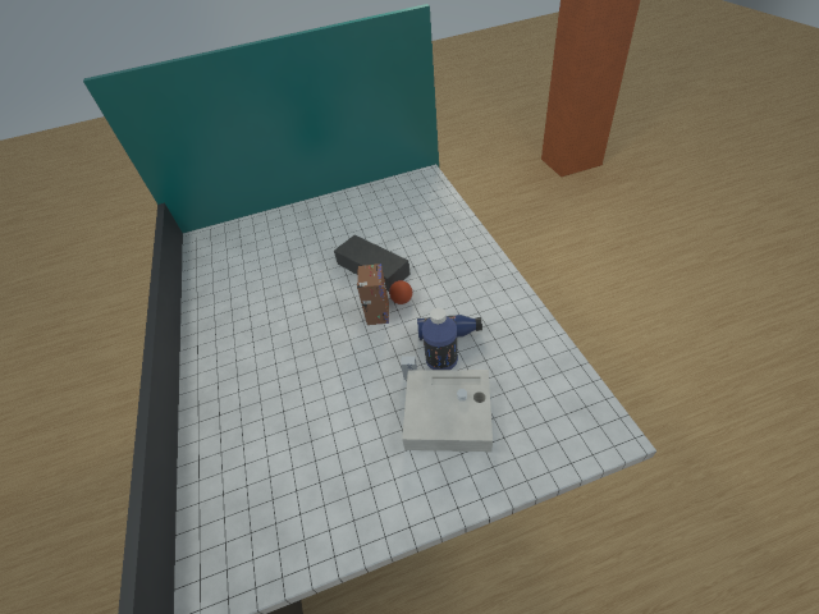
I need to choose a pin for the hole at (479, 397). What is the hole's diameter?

0.9 in

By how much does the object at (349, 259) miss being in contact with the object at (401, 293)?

0.6 in

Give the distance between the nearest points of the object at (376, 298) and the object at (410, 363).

5.6 in

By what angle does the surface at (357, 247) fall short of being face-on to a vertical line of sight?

0 deg

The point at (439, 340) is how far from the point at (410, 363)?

3.2 in

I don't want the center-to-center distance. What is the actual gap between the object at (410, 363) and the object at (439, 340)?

1.0 in

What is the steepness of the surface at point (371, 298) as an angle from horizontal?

90 deg

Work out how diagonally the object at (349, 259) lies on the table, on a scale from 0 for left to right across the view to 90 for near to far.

40 deg

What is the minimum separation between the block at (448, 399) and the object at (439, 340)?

1.0 in

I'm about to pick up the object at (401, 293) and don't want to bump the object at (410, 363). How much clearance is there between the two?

7.1 in

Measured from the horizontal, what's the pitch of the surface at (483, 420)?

0 deg

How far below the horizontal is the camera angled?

47 deg

